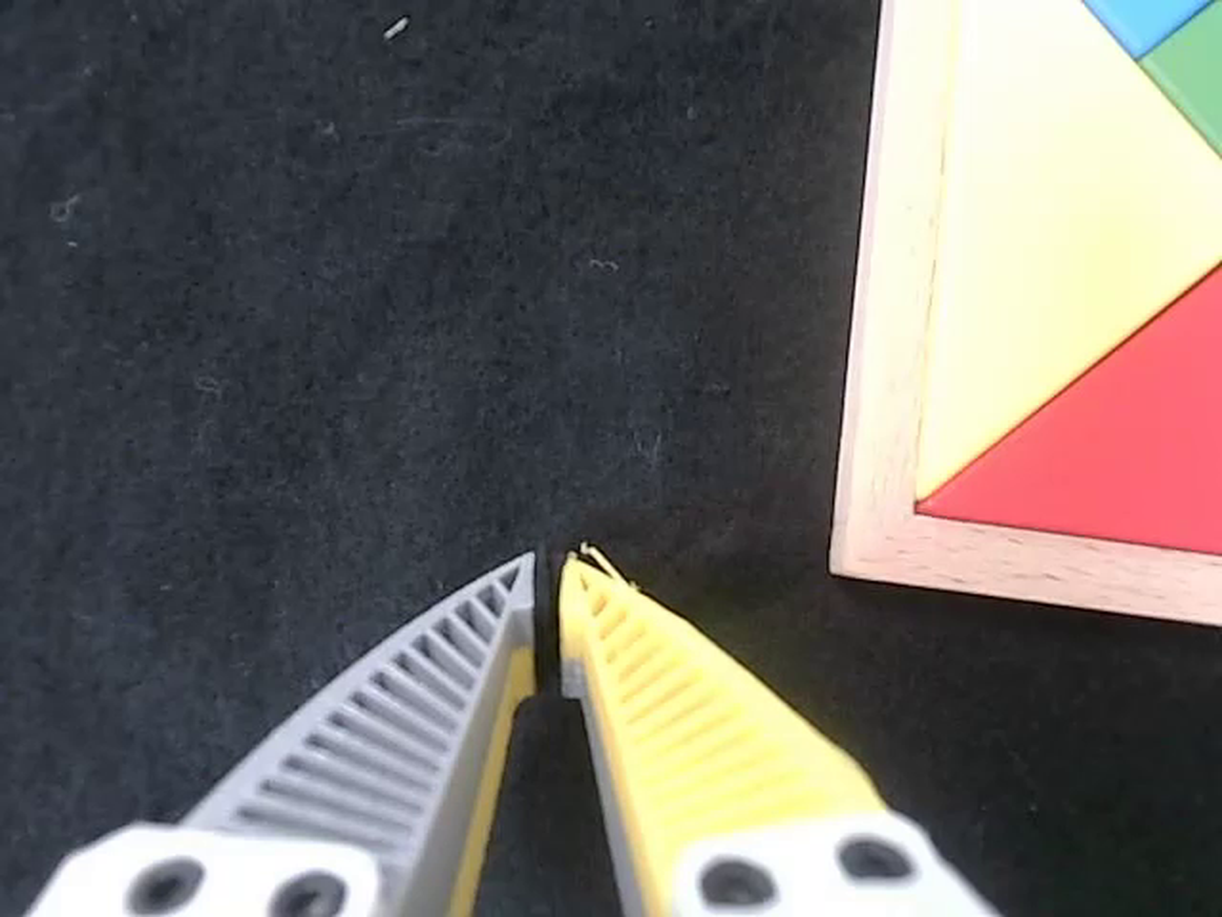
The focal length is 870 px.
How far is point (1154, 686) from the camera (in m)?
0.130
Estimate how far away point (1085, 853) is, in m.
0.129
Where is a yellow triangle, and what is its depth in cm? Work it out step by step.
Location: (1079, 186)
Opposite edges: (940, 244), (1207, 269)
Apparent size = sqrt((1207 - 940)^2 + (269 - 244)^2) = 268 px
Physical size ≈ 4.1 cm
Distance from the camera = focal length * physical size / apparent size = 870 * 4.1 / 268 = 13.3 cm
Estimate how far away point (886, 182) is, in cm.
13.7
